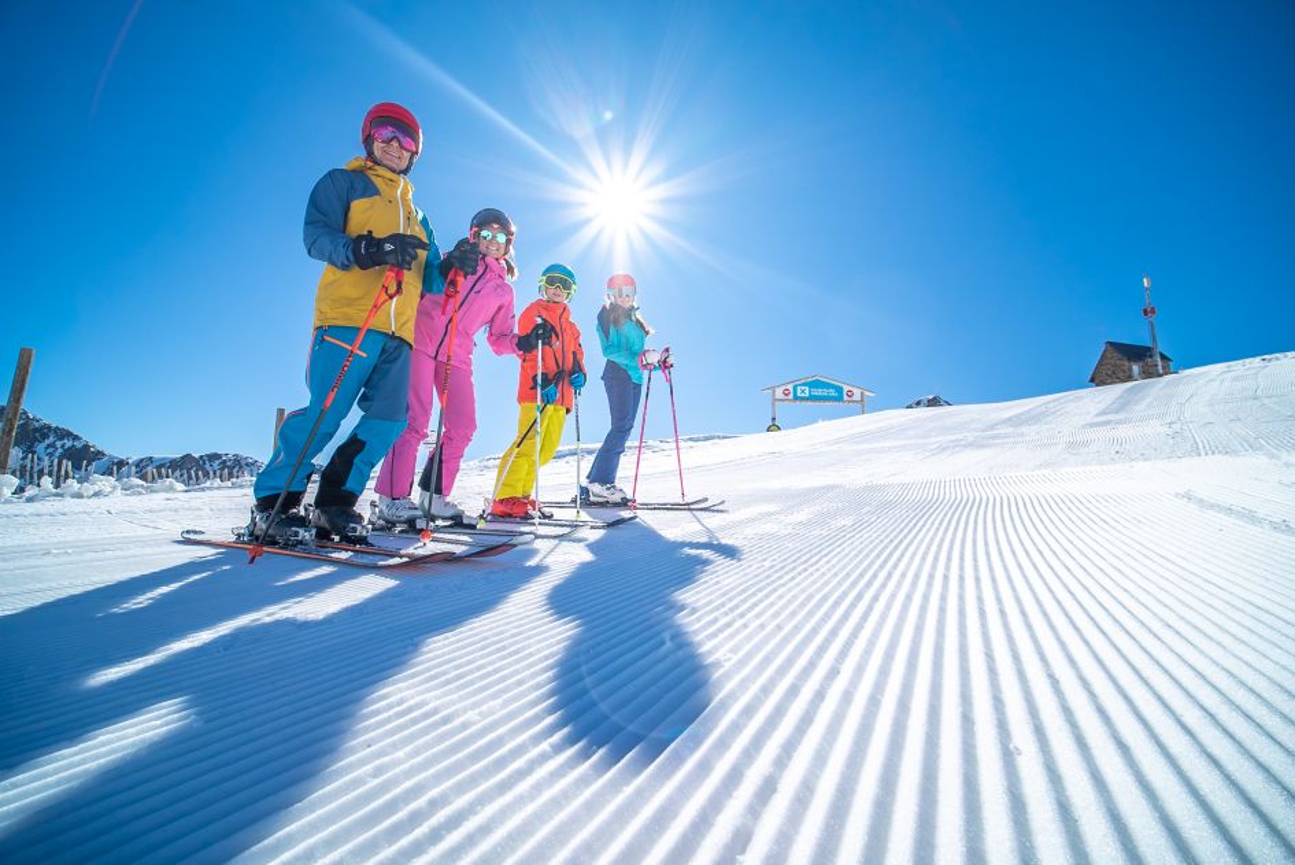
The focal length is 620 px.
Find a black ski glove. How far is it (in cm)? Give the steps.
Pixel: (387, 250)
Edge pixels: (351, 252), (429, 248)
Span in the image = √((429 - 351)² + (252 - 248)²) = 78 px
Physical span ≈ 29.4 cm
Depth = focal length · physical span / span in the image = 620 · 29.4 / 78 = 233.7 cm
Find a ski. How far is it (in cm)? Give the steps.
Pixel: (325, 551)
Edge pixels: (180, 538), (467, 557)
Span in the image = √((467 - 180)² + (557 - 538)²) = 288 px
Physical span ≈ 106.5 cm
Depth = focal length · physical span / span in the image = 620 · 106.5 / 288 = 229.3 cm
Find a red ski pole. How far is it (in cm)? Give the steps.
Pixel: (332, 394)
Edge pixels: (250, 564), (398, 267)
Span in the image = √((398 - 250)² + (564 - 267)²) = 332 px
Physical span ≈ 131.3 cm
Depth = focal length · physical span / span in the image = 620 · 131.3 / 332 = 245.2 cm
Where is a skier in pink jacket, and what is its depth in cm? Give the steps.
Pixel: (459, 361)
Edge pixels: (404, 522), (503, 213)
Span in the image = √((503 - 404)² + (522 - 213)²) = 324 px
Physical span ≈ 175.5 cm
Depth = focal length · physical span / span in the image = 620 · 175.5 / 324 = 335.8 cm
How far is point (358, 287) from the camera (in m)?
2.449
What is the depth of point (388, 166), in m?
2.738
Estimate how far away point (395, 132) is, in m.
2.682
